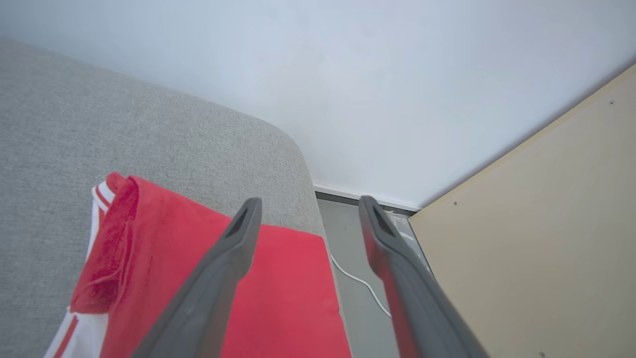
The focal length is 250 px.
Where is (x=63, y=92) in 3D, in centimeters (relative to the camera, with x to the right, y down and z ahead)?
(-23.8, -8.2, 22.5)

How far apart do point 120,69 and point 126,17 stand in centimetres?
9.0

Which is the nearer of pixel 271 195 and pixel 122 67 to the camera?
pixel 271 195

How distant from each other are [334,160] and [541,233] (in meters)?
0.572

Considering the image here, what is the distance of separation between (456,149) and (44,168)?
2.923 feet

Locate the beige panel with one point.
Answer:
(536,223)

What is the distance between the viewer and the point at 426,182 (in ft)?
2.966

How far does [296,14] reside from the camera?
17.03 inches

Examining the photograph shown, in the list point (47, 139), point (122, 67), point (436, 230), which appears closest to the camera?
point (47, 139)

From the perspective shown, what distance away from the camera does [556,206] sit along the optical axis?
58.1cm

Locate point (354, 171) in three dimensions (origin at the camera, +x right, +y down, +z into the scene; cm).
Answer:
(11.3, -2.4, 77.0)

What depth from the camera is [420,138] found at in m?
0.715

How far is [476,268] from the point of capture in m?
0.723

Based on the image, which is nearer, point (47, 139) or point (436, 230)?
point (47, 139)

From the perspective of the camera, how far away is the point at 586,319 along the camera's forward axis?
0.462m

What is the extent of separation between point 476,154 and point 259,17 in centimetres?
76.7

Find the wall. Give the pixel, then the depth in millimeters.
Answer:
(397, 74), 551 millimeters

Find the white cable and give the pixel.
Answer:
(358,279)

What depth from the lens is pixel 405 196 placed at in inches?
37.39

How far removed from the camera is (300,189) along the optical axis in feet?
1.088
